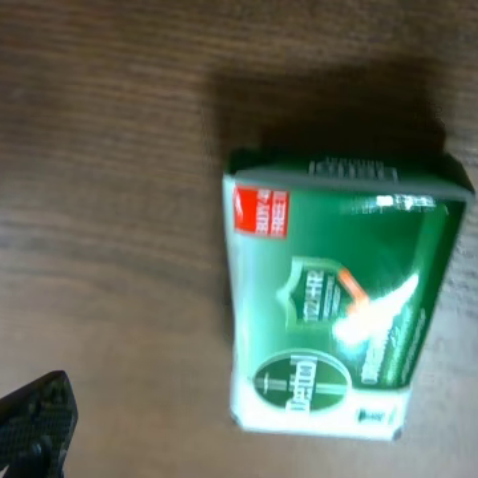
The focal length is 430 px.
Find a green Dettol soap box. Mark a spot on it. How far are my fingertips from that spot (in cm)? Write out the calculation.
Where the fingertips would meet: pixel (280, 395), depth ≈ 9.5 cm
Green Dettol soap box: pixel (343, 221), depth ≈ 9.6 cm
Forward = object depth - fingertip depth = 9.6 - 9.5 = 0.1 cm
Right of the fingertips ≈ 1.4 cm
Down from the fingertips ≈ -3.8 cm
Straight-line distance = √(forward² + right² + down²) = √(0.1² + 1.4² + (-3.8)²) = 4.1 cm
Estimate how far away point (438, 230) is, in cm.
9.6
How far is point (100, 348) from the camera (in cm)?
16.2
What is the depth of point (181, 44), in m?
0.105
